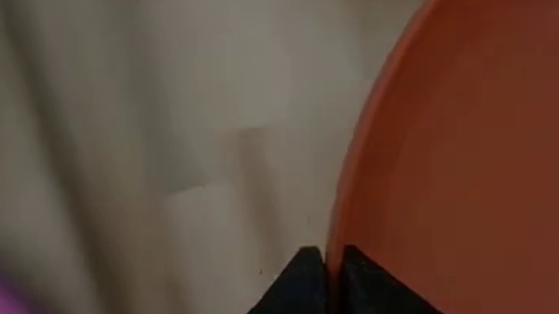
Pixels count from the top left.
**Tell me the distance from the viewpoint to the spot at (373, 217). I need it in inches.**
4.8

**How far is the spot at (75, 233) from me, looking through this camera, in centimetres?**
26.0

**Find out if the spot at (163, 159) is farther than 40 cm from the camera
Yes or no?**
No.

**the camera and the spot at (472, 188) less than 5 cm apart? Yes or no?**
No.

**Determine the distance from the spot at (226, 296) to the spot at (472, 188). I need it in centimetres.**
19.7

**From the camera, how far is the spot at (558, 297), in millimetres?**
133

